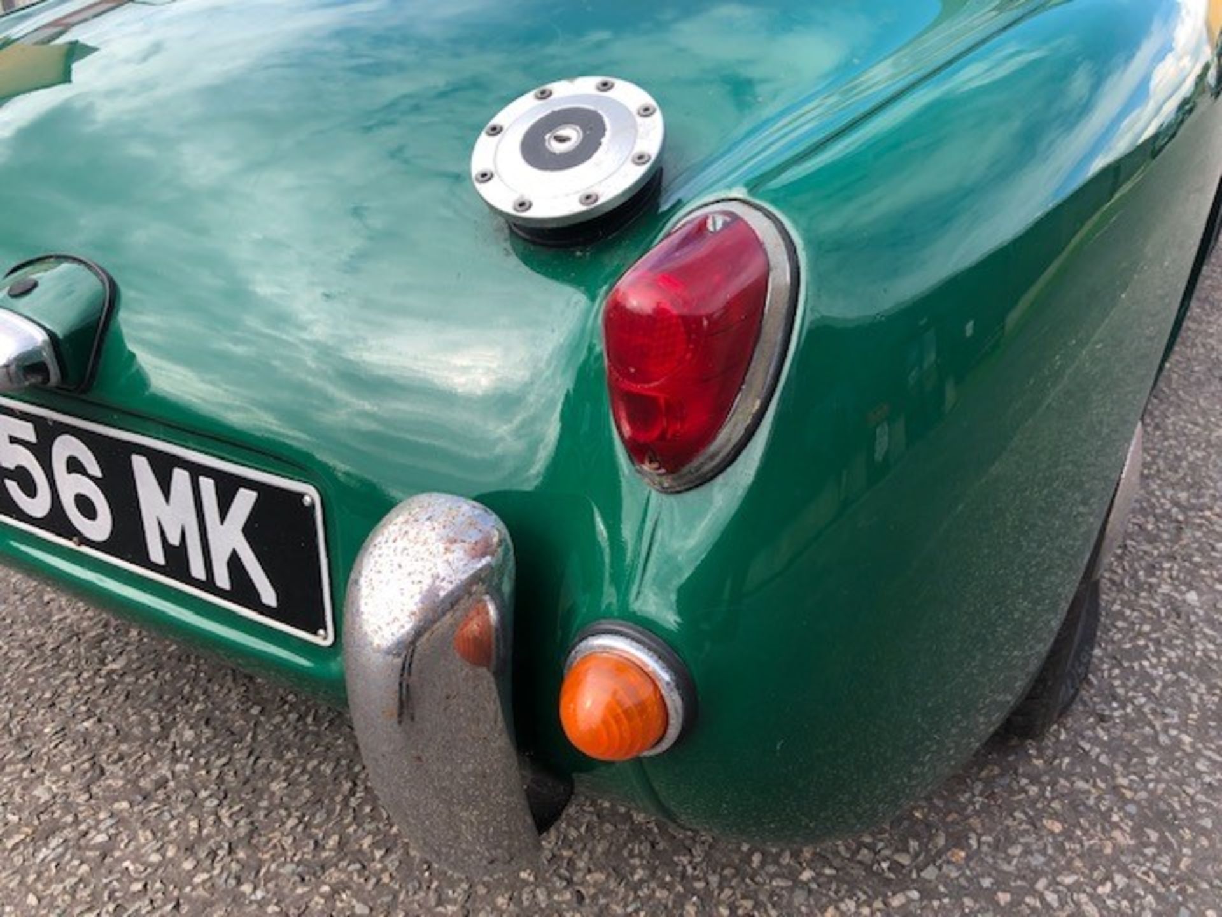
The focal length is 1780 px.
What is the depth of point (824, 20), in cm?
126.3
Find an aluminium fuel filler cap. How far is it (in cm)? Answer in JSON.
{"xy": [571, 159], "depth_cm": 106.2}
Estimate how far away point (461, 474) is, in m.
1.051
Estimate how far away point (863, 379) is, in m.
0.962
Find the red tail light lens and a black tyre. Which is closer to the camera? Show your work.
Red tail light lens: pixel (698, 341), depth ~ 94.9 cm
Black tyre: pixel (1060, 668), depth ~ 143.7 cm
Compare the depths: 94.9 < 143.7
Answer: red tail light lens
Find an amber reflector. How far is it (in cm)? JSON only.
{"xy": [611, 707], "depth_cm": 97.3}
